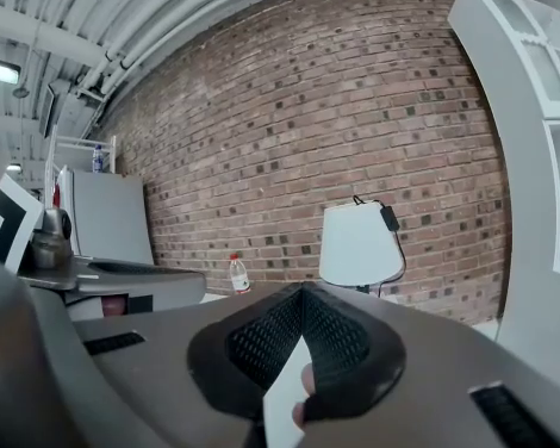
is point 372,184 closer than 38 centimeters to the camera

No

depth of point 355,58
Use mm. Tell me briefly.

The estimated depth of point 355,58 from the camera is 557 millimeters.

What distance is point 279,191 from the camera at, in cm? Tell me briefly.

The distance between the lens and point 279,191 is 80.4 centimeters.

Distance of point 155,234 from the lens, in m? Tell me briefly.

The estimated depth of point 155,234 from the camera is 1.228 meters.

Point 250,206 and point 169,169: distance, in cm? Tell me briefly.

From point 250,206 to point 169,169 it is 67.3 centimeters.

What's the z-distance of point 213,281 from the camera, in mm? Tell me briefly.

Along the camera's viewing axis, point 213,281 is 1056 millimeters out.

